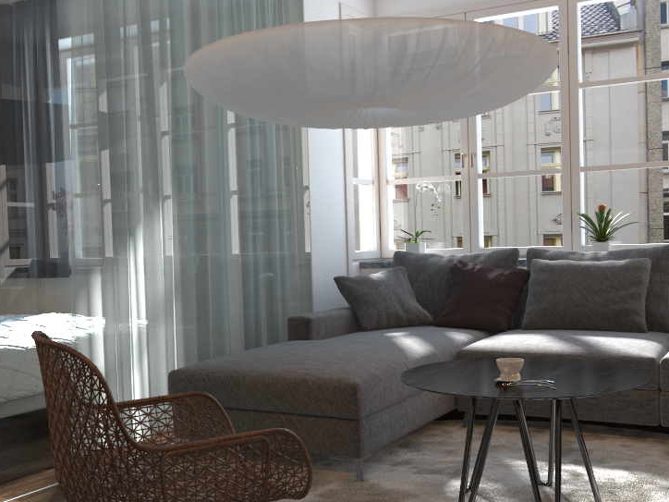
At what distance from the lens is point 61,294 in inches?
133

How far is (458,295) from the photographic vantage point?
15.4ft

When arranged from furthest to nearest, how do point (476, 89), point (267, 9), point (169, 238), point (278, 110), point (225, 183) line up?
point (267, 9) → point (225, 183) → point (169, 238) → point (278, 110) → point (476, 89)

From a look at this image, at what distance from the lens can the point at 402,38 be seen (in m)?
2.59

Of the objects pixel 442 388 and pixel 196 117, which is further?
pixel 196 117

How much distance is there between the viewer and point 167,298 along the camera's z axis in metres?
3.94

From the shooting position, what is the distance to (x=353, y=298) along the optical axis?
4761mm

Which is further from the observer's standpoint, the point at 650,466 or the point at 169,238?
the point at 169,238

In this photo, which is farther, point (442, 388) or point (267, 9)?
point (267, 9)

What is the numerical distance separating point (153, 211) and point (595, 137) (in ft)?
194

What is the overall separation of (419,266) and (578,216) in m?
1.09

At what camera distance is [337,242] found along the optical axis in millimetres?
5367

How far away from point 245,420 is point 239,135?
169cm

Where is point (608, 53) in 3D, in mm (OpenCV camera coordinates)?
(19583, -14122, 58156)

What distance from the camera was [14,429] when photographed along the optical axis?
10.4 ft

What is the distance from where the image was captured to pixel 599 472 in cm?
316

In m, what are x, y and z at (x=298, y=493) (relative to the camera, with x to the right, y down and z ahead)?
(-0.10, 0.69, 2.32)

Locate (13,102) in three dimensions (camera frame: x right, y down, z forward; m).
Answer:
(-1.24, -0.57, 3.21)

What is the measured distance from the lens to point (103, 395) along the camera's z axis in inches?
141

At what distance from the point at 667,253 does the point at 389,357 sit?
1803mm

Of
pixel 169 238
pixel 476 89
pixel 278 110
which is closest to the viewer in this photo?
pixel 476 89

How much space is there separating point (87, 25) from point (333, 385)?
1852 mm

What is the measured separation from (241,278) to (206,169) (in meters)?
0.63
